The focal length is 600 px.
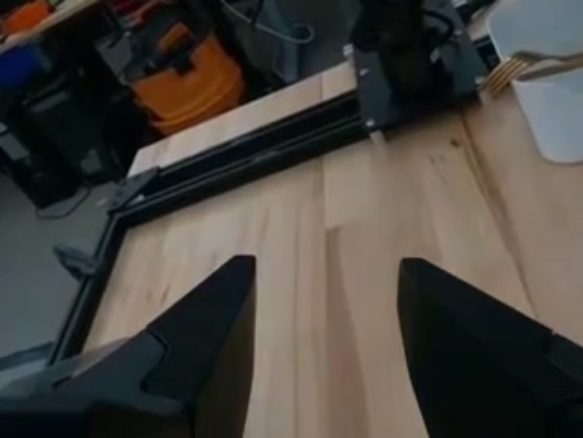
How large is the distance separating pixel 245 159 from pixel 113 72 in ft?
8.504

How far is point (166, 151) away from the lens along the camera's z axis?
779 millimetres

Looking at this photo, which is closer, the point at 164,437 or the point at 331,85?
the point at 164,437

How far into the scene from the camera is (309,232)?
1.747 ft

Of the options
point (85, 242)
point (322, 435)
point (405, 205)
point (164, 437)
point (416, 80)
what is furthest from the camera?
point (85, 242)

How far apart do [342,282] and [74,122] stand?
8.374ft

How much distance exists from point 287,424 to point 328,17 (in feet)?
9.613

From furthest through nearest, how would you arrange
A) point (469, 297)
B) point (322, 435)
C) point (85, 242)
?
point (85, 242)
point (322, 435)
point (469, 297)

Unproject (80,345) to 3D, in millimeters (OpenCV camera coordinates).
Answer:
(-198, 117, 559)

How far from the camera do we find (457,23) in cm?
61.7

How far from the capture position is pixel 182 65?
250.5 cm

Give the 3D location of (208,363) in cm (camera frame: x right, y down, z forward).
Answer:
(-0.9, 1.6, 6.7)

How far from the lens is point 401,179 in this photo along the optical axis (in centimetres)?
52.6

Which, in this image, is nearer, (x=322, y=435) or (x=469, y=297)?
(x=469, y=297)

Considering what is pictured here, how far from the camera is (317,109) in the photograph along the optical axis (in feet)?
2.169

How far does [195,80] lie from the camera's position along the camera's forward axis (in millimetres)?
2549

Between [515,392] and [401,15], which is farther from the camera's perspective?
[401,15]

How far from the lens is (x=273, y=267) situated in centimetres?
51.9

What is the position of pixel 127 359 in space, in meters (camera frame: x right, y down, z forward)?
(-0.018, 0.016, 0.067)

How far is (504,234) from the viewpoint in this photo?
0.429 m

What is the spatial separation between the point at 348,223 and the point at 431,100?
0.476 ft

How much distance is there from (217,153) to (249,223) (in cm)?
13.4

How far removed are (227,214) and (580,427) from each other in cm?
56.7
